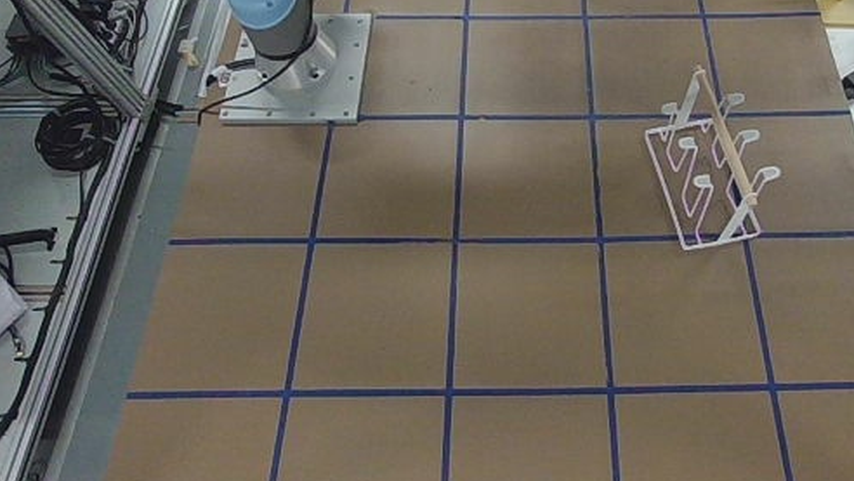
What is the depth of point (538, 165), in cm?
113.1
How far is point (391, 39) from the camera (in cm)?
127.3
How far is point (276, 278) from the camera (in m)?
1.033
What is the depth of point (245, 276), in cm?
103.4
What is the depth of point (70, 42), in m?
1.666
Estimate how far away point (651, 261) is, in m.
1.044
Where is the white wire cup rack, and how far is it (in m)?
(703, 186), 0.947 m
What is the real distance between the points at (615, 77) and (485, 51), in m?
0.259
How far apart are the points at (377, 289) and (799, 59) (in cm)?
89.0
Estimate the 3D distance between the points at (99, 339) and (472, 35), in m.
1.413
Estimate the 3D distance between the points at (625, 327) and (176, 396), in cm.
67.9
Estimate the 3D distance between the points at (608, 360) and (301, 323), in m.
0.478
